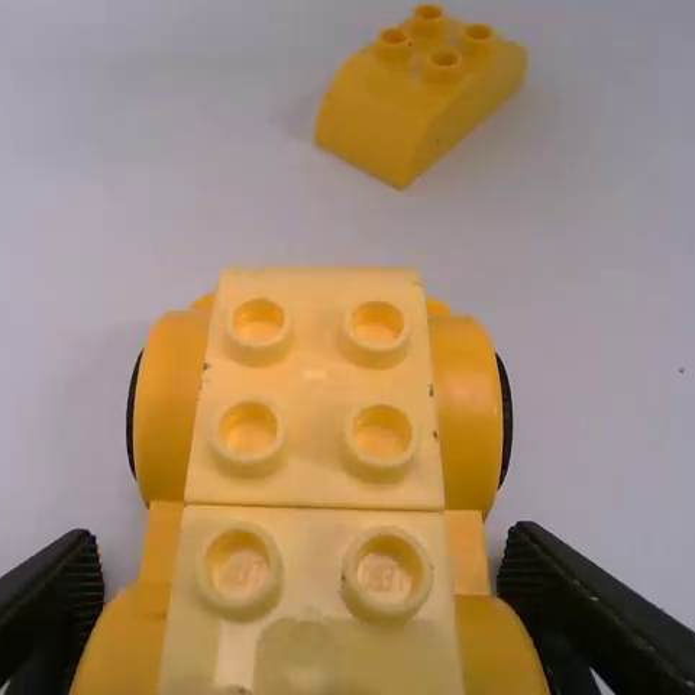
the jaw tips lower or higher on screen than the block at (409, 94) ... Lower
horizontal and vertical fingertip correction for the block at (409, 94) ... Right 27 millimeters; up 69 millimeters
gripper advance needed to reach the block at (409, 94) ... 88 millimeters
